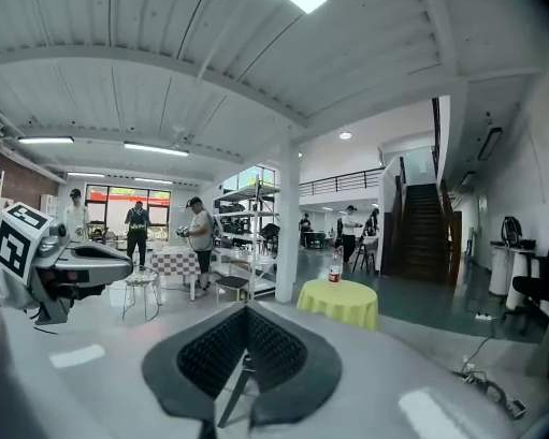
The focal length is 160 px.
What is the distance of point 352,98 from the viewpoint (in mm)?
1683

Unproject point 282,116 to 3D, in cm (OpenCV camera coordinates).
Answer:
(13.5, -136.6, 195.2)

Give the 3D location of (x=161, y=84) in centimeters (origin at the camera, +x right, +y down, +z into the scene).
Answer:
(-126.4, -164.1, 128.3)

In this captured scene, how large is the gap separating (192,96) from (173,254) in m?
2.085

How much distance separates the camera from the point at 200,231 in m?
2.282

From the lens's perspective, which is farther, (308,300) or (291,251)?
(291,251)

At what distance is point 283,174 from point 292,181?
0.664ft

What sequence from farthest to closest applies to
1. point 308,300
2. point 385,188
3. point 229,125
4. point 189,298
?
point 385,188, point 229,125, point 189,298, point 308,300

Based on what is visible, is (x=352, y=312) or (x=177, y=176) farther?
(x=177, y=176)

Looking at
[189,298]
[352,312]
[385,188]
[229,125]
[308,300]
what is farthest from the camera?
[385,188]

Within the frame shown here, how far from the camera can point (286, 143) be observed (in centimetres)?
251.6

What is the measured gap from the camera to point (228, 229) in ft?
10.934

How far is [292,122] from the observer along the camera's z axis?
2.098 meters

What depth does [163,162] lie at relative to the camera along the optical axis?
361.1cm

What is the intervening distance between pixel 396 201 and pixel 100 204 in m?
9.521

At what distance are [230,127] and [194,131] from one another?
2.208 feet

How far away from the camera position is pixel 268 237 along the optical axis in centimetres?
247.1

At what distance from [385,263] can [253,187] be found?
3034mm

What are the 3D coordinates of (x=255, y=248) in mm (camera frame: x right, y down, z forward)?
(-278, 426, 2324)

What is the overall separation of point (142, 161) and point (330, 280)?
4.913 m

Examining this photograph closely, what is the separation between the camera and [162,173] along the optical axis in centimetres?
391.5

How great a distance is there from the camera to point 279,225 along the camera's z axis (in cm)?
255.3

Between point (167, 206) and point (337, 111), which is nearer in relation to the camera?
point (337, 111)
